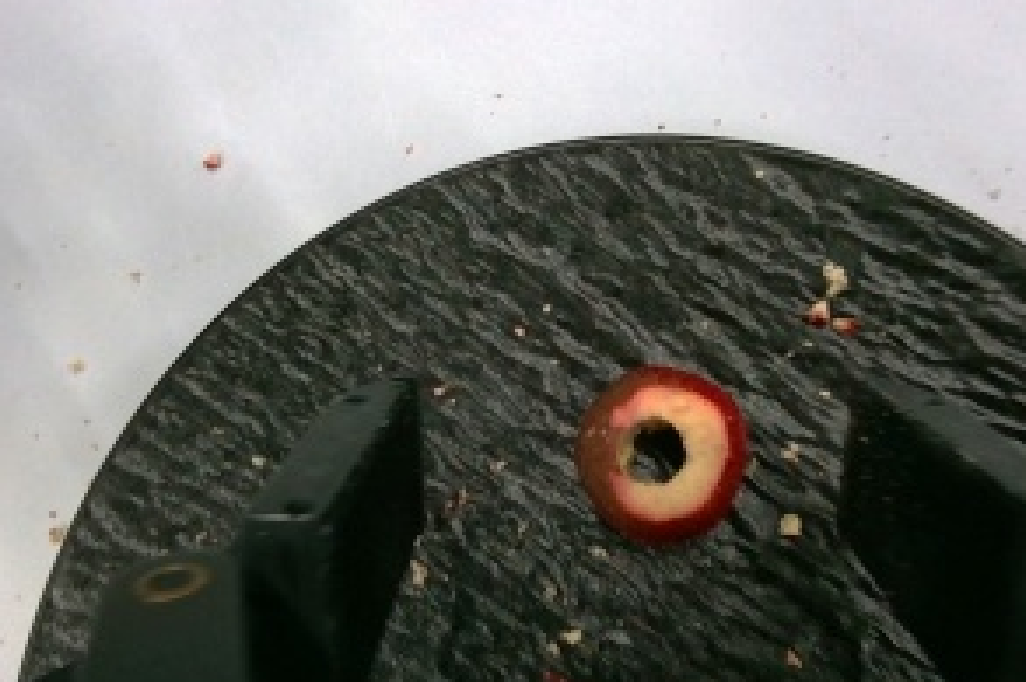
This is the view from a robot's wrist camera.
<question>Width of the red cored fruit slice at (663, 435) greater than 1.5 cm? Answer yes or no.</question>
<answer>Yes</answer>
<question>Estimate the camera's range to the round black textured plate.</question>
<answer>Approx. 14.2 cm</answer>
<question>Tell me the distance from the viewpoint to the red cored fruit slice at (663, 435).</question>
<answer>Approx. 12.4 cm</answer>
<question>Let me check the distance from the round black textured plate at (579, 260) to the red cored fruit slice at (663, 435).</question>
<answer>Approx. 3.8 cm</answer>
